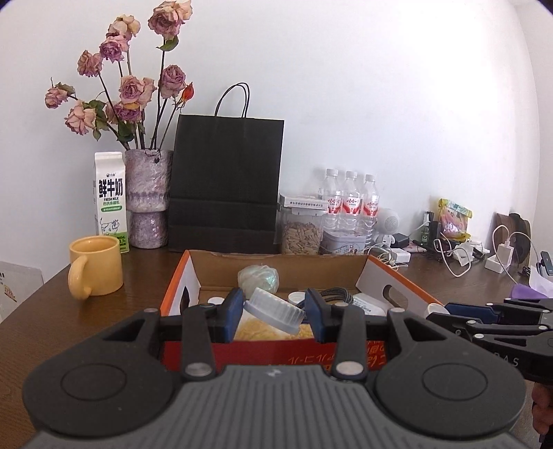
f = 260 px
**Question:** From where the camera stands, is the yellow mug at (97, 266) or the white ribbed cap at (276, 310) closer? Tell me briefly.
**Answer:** the white ribbed cap

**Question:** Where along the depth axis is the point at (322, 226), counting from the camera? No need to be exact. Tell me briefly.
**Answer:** Approximately 66 centimeters.

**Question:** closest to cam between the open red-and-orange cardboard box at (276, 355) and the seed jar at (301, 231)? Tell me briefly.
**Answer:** Looks like the open red-and-orange cardboard box.

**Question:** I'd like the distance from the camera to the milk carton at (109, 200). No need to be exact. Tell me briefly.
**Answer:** Approximately 49 centimeters.

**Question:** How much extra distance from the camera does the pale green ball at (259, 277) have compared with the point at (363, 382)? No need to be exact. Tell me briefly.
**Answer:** The gap is 32 centimeters.

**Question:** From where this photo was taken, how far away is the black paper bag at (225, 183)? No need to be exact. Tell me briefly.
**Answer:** Roughly 58 centimeters.

